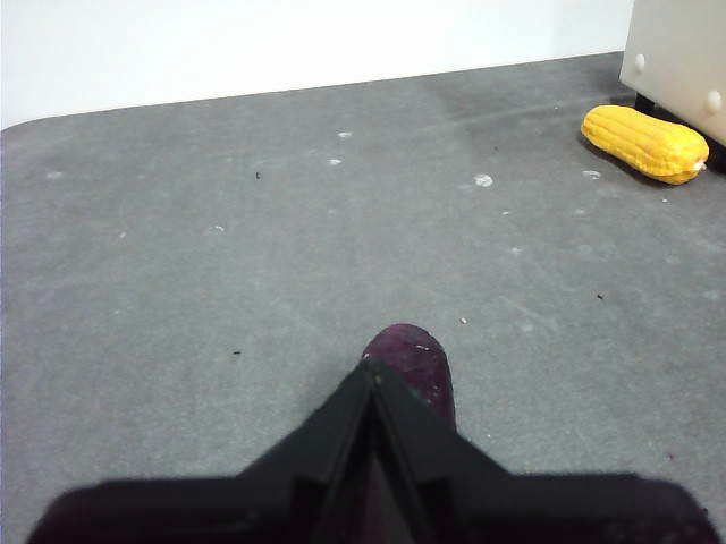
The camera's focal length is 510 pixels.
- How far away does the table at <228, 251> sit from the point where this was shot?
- Seen from the camera, the table at <228, 251> lies at a depth of 38.5 centimetres.
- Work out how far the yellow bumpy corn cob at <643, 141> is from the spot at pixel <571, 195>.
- Between the yellow bumpy corn cob at <643, 141> and the spot at pixel <571, 195>, the distance is 7.3 centimetres.
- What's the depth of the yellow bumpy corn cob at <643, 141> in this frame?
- The camera depth at the yellow bumpy corn cob at <643, 141> is 41.7 centimetres.
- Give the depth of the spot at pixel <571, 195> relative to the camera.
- The distance from the camera to the spot at pixel <571, 195> is 41.7 centimetres.
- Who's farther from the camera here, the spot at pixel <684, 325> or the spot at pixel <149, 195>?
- Of the spot at pixel <684, 325> and the spot at pixel <149, 195>, the camera is farther from the spot at pixel <149, 195>.
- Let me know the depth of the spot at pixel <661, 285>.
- The range from the camera to the spot at pixel <661, 285> is 31.9 centimetres.
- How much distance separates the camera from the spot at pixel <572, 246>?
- The spot at pixel <572, 246> has a depth from the camera of 35.9 centimetres.
